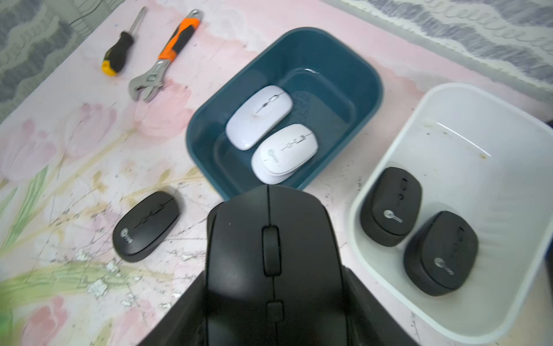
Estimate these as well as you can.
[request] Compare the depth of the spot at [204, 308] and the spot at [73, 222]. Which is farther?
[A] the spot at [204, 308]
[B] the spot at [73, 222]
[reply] B
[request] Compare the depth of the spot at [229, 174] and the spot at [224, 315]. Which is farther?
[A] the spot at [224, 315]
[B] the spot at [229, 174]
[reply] B
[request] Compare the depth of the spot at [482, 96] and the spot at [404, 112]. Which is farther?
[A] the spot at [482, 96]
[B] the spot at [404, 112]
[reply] B
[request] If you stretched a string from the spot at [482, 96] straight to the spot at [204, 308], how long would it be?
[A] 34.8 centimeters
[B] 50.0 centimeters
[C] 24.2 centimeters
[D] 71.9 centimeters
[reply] A
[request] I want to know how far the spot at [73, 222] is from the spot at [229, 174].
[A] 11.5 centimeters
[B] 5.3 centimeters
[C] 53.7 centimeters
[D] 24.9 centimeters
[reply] D
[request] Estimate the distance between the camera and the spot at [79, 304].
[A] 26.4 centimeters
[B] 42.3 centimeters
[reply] A
